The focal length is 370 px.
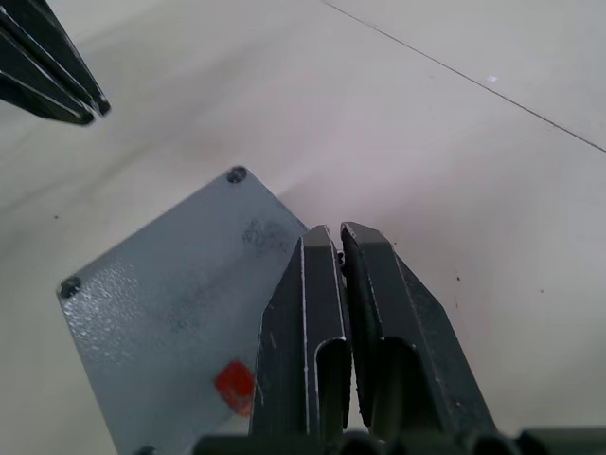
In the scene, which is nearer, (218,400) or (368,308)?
(368,308)

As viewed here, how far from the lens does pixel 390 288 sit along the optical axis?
0.223 ft

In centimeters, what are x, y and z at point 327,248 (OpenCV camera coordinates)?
(0.5, 0.5, 7.8)

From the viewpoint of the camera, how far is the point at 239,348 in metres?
0.11

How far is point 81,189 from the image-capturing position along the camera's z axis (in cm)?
22.3

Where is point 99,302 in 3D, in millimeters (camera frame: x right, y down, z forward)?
(-66, 25, 120)

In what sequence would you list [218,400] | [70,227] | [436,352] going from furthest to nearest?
[70,227], [218,400], [436,352]

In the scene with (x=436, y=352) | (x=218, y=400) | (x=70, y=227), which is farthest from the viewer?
(x=70, y=227)

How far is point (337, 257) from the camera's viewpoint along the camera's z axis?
0.253 feet

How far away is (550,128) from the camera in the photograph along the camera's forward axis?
19.3cm

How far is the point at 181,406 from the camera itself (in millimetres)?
101

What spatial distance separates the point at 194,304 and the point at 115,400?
0.109 feet

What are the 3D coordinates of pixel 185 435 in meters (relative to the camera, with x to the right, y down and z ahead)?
(-0.031, 0.055, 0.096)

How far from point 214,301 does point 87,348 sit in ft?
0.13

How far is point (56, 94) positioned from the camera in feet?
0.33

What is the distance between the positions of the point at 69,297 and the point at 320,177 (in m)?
0.12

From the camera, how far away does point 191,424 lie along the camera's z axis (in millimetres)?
98

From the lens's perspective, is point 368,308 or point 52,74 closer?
point 368,308

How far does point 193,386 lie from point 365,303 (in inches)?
2.45

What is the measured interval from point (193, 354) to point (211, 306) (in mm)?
15

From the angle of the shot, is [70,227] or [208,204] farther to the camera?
[70,227]

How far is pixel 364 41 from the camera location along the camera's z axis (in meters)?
0.26

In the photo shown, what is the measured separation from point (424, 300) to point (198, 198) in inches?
3.72
